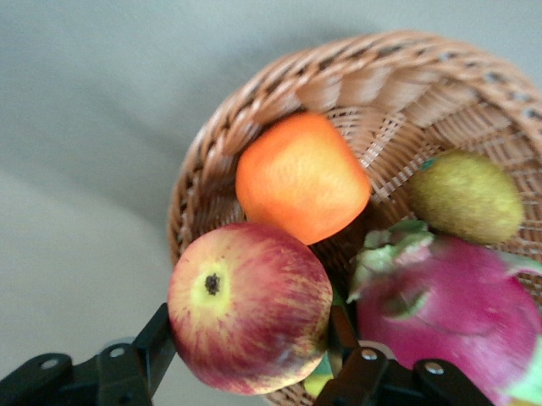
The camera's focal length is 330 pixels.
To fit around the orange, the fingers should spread 6.8 centimeters.
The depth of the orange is 16.5 centimeters.
